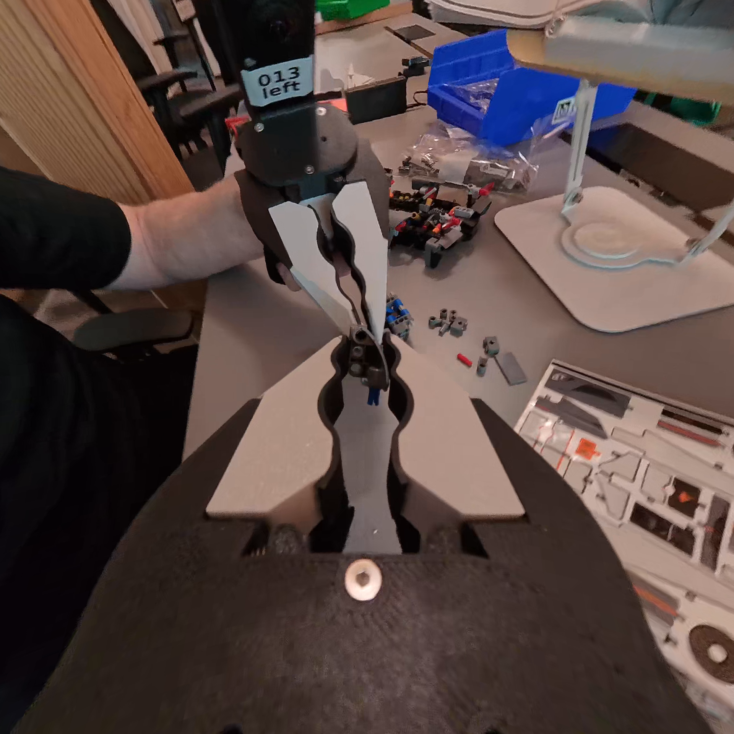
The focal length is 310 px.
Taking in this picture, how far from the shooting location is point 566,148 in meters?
0.486

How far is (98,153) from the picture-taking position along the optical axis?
547mm

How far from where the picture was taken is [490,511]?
64 millimetres

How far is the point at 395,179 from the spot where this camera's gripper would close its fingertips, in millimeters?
459

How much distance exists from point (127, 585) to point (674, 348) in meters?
0.378

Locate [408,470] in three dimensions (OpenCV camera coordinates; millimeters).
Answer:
(10, 24, 72)

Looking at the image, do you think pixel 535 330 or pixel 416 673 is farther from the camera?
pixel 535 330

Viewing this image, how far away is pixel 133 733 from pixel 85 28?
84.5cm

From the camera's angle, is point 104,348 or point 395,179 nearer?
point 395,179

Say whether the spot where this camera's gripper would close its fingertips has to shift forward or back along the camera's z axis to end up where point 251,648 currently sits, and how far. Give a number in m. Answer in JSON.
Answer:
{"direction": "back", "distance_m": 0.110}

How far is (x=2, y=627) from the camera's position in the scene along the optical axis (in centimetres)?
23.1

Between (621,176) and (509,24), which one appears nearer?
(509,24)

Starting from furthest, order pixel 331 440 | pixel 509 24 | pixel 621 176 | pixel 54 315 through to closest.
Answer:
pixel 54 315, pixel 621 176, pixel 509 24, pixel 331 440

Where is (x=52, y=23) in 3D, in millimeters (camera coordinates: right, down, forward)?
(-443, -484, 434)

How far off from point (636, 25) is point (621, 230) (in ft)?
0.620

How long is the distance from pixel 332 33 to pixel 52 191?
1.659 meters

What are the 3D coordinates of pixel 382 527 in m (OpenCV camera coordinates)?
(0.011, 0.114, 0.219)

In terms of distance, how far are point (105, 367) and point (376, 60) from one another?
119.5cm

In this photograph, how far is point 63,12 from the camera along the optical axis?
0.448 metres

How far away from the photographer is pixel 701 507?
0.631 ft

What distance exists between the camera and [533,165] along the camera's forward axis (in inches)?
17.20

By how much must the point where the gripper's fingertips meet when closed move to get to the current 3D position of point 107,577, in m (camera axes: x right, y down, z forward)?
(-0.045, 0.051, -0.100)

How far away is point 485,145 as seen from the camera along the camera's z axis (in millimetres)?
475

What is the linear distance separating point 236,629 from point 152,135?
871mm

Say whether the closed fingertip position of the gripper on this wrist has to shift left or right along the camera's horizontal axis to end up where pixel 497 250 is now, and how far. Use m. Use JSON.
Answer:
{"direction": "right", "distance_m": 0.156}

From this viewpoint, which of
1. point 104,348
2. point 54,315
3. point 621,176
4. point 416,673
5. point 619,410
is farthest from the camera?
point 54,315

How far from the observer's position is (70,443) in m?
0.282
